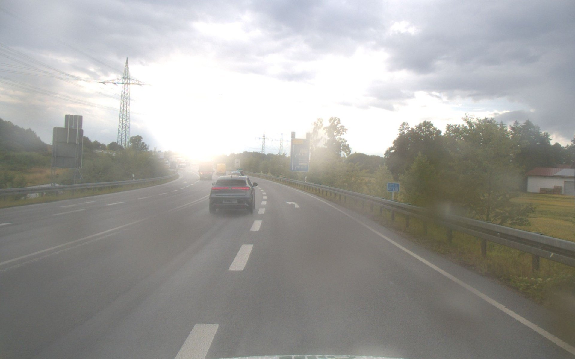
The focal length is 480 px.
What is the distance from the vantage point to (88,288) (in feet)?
22.1

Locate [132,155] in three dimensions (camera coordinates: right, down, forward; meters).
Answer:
(-26.10, -3.30, 79.00)

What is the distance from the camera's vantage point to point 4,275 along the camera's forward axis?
7391 mm

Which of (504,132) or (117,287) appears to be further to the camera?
(504,132)

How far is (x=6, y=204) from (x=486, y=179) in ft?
78.6

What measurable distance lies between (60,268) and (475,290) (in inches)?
256

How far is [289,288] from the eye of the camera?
6.77 metres

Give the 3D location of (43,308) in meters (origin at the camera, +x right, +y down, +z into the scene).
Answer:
(-2.95, 1.49, 5.73)

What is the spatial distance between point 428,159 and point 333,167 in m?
30.5

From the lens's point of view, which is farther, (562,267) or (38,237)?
(38,237)

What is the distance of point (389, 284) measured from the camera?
22.8ft

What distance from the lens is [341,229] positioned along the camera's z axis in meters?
14.2

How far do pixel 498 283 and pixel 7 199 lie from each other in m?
23.6

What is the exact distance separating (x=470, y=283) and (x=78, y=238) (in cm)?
939

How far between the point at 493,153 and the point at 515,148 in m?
1.27

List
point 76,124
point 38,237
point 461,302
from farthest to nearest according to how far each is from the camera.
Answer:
point 76,124
point 38,237
point 461,302

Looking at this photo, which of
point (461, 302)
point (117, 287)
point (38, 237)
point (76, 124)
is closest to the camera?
point (461, 302)

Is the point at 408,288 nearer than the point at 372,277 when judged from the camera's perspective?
Yes

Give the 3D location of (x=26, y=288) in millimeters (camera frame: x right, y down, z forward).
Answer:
(-3655, 1466, 6663)

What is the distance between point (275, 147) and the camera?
70.6 metres

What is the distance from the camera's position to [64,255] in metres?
9.40

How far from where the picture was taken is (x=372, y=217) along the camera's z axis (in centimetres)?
1836

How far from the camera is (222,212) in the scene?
18383mm
